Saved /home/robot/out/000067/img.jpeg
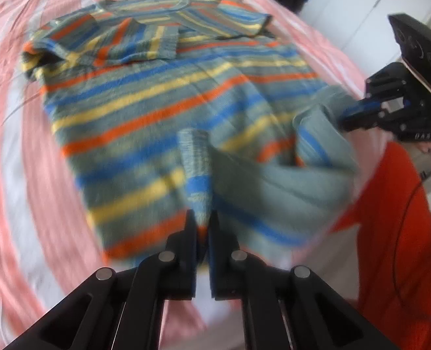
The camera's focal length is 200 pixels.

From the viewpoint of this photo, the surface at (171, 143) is 17.8 cm away.
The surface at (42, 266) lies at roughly 11.5 cm from the camera.
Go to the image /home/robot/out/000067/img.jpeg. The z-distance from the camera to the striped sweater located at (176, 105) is 19.5 cm.
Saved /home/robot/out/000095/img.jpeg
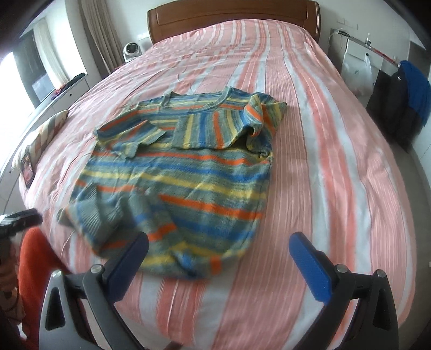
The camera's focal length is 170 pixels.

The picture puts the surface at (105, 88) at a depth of 63.9 cm.
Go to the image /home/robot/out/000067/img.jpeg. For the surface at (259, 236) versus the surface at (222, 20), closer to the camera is the surface at (259, 236).
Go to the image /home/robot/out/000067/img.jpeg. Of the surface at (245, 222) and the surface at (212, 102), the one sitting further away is the surface at (212, 102).
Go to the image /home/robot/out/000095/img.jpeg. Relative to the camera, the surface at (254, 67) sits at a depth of 51.6 cm.
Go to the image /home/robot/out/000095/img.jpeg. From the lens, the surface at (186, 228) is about 19.6 cm away.
